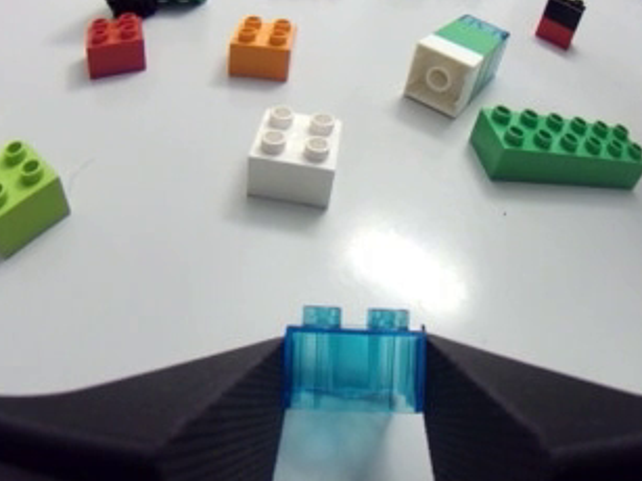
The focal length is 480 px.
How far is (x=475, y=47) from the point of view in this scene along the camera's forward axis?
0.742 feet

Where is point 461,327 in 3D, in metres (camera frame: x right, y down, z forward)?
(0.046, 0.029, 0.150)

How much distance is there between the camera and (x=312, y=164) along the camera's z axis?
0.166 m

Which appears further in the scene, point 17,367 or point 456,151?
point 456,151

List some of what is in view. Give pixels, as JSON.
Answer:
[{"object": "clear blue brick", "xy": [356, 367]}]

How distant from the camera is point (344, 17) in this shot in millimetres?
303

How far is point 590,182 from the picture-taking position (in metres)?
0.210

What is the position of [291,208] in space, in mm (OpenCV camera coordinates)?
(-11, -12, 177)

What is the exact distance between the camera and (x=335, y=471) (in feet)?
0.381

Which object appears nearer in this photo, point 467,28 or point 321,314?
point 321,314

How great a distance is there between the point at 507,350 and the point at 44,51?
0.952 feet

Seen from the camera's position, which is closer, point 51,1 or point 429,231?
point 429,231

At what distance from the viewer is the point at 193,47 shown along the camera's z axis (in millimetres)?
252

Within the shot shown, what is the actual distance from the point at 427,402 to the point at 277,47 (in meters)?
0.187

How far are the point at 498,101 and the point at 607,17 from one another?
0.372m

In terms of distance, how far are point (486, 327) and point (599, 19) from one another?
0.487m

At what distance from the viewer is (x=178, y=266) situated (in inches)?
6.02

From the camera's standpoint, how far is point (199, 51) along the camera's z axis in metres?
0.249
